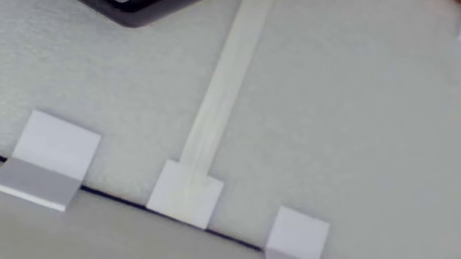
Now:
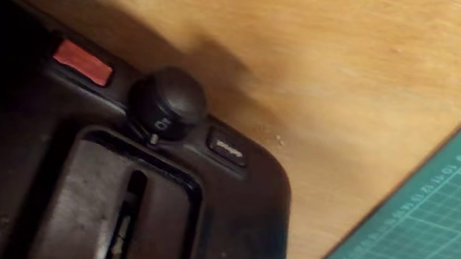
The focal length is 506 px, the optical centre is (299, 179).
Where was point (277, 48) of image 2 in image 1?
out of view
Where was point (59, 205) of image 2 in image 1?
out of view
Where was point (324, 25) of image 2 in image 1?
out of view
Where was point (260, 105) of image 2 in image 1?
out of view
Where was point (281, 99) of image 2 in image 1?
out of view
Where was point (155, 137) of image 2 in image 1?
out of view
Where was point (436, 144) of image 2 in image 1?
out of view
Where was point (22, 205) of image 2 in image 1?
out of view
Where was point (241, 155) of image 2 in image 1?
out of view
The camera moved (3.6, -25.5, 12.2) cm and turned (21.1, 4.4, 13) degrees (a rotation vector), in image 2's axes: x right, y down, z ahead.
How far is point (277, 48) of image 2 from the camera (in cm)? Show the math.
In image 1: out of view, so can't triangulate
Estimated depth ≈ 33.1 cm
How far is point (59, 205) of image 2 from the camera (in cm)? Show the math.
In image 1: out of view, so can't triangulate
Estimated depth ≈ 24.1 cm
